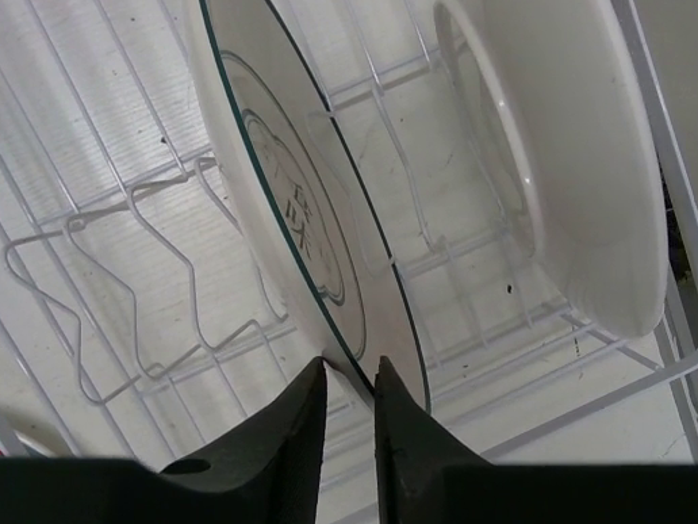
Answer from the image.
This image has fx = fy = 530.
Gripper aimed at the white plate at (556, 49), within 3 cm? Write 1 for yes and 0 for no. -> 0
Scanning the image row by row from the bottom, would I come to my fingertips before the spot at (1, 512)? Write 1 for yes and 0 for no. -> 0
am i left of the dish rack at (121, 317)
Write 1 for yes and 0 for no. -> 0
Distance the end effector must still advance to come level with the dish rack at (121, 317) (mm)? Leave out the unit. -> 116
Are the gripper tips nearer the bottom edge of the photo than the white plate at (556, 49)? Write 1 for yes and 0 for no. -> 1
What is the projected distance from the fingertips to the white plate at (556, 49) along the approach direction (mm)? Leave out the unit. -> 55
